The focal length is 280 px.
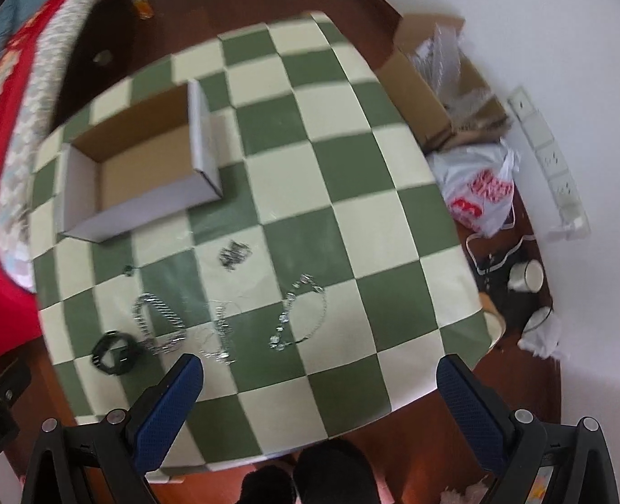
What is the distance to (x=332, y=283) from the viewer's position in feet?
0.916

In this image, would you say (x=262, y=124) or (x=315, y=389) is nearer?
(x=315, y=389)

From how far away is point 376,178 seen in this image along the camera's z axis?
0.977 feet

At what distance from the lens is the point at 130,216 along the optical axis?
24.8 cm

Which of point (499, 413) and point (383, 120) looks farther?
point (383, 120)

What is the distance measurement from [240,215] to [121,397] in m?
0.269

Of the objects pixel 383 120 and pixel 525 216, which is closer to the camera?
pixel 383 120

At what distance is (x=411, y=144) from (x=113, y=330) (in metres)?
0.416

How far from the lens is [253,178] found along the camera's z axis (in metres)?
0.293

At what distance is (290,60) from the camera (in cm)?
32.0

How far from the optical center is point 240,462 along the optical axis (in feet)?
0.809

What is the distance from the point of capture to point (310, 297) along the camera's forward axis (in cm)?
27.7

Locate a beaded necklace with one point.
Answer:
[299,314]

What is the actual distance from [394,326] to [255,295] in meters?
0.147

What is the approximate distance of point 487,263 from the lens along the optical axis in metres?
0.712

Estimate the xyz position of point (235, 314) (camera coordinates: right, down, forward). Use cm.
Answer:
(-7.6, 6.2, 27.2)

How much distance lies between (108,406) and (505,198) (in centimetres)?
88.9

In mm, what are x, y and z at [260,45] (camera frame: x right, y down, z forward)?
(-75, -308, 325)
